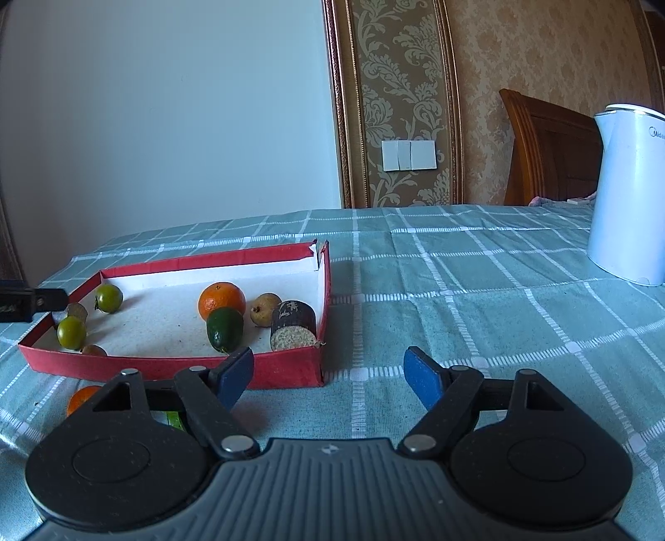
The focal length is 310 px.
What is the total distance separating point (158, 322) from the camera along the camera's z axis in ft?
0.936

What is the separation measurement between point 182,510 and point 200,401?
3.7 centimetres

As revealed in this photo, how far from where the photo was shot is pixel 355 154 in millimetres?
811

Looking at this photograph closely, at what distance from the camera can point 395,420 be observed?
16.7 centimetres

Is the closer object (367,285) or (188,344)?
(188,344)

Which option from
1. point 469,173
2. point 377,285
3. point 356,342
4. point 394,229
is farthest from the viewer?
point 469,173

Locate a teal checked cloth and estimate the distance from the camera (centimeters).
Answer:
(477, 291), 29.4 centimeters

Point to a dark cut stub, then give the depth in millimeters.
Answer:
(294, 325), 213 millimeters

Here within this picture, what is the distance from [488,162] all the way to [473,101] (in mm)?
229

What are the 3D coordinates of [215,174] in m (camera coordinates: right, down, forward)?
(-0.335, -0.299, 0.834)

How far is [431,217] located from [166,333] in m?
0.477

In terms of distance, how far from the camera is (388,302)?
0.957ft

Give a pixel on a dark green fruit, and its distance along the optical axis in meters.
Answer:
(224, 328), 0.234 meters

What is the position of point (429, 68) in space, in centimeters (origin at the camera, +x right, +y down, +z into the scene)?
(30.5, -63.2, 75.6)

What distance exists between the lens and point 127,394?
7.3 cm

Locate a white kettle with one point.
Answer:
[629,192]

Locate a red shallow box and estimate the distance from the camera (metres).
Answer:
(199,259), 0.359 metres

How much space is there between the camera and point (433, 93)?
78.8 cm

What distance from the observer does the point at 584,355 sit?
0.593 ft

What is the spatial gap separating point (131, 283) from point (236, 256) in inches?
6.27

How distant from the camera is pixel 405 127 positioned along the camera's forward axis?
814mm

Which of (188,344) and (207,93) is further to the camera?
(207,93)
